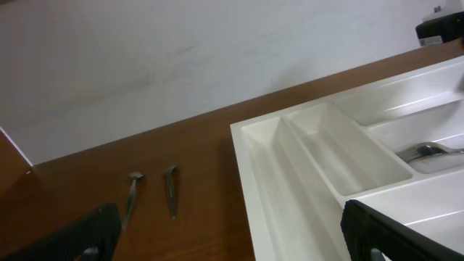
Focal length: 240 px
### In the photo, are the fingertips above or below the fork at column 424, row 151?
Below.

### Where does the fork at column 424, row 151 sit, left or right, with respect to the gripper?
Right.

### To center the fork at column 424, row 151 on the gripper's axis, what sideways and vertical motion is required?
25.6cm to the right, then 8.9cm down.

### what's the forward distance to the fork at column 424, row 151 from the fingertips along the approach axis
19.7cm.

